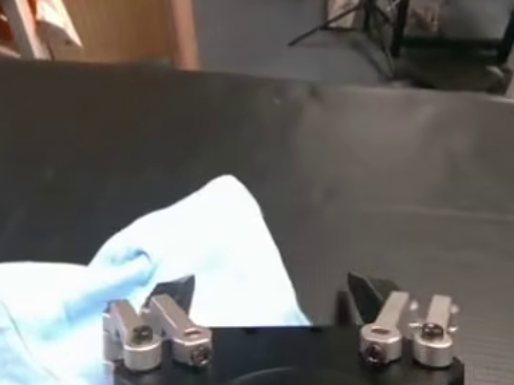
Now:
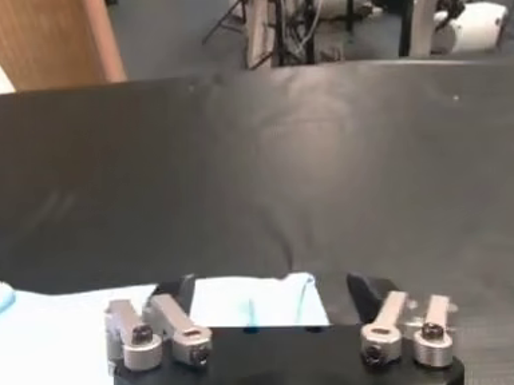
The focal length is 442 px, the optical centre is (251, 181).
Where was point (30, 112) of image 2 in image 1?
[55, 102]
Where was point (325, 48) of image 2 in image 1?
[419, 7]
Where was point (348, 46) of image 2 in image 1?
[445, 7]
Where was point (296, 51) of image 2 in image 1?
[386, 8]
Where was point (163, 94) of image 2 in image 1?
[238, 106]
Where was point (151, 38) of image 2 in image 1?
out of view
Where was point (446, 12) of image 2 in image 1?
out of view
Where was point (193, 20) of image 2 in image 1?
out of view
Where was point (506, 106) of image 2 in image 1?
out of view
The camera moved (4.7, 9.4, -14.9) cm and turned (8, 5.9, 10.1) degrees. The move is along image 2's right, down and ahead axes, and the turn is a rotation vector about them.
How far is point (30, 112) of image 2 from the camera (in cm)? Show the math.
Same point in image 1: (55, 102)
Lens distortion: small
With the camera's turn undone = (55, 102) rotated by (-8, -5.9, -10.1) degrees = (-6, 203)
Shift in y = 203 - 112 = 91 px
Pixels from centre = 203 - 181 = 22 px
Depth = (focal length × move down - pixels from centre × move ahead) / shift = (442 × 9.4 - 22 × (-14.9)) / 91 = (4154.8 - (-327.8)) / 91 = 4482.6 / 91 = 49.3 cm
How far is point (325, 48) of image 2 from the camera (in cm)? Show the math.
Same point in image 1: (419, 7)
Lens distortion: small
With the camera's turn undone = (419, 7) rotated by (-8, -5.9, -10.1) degrees = (337, 58)
Shift in x = 337 - 325 = 12 px
Pixels from centre = 337 - 251 = 86 px
Depth = (focal length × move right - pixels from centre × move ahead) / shift = (442 × 4.7 - 86 × (-14.9)) / 12 = (2077.4 - (-1281.4)) / 12 = 3358.8 / 12 = 279.9 cm
